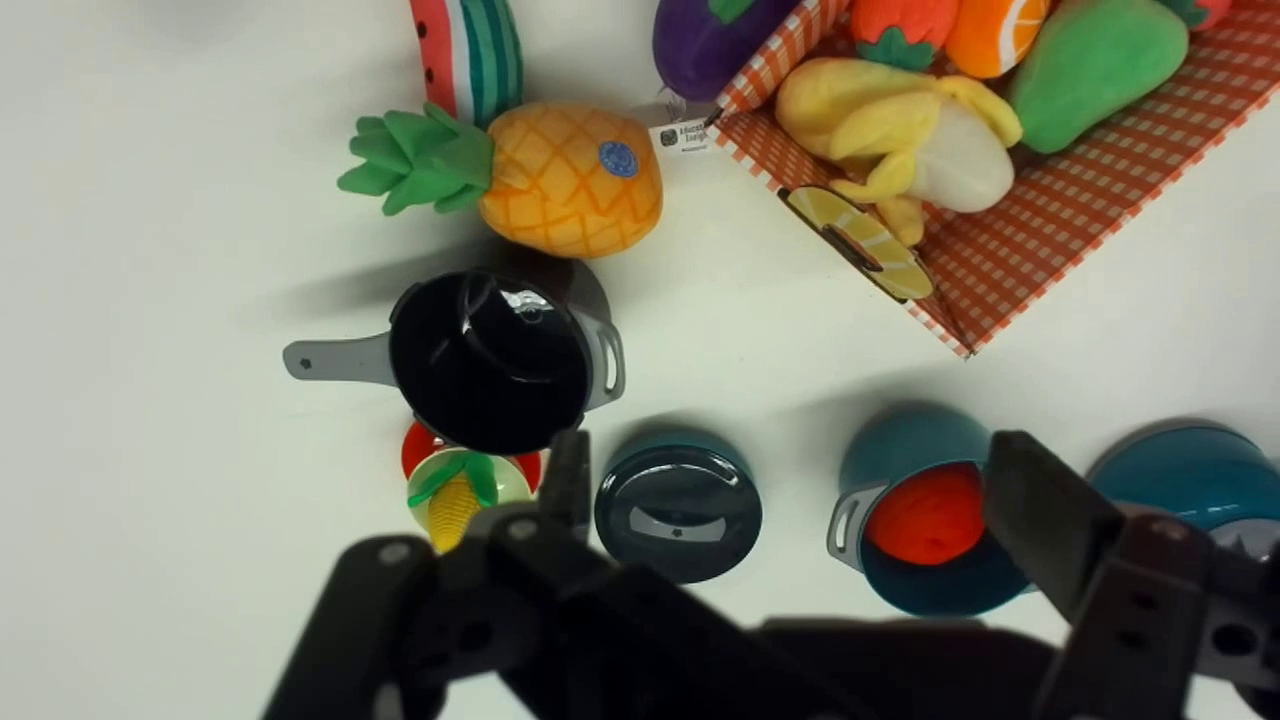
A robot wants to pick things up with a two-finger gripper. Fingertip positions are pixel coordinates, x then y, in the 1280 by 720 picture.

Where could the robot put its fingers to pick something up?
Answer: [[417, 233], [443, 96]]

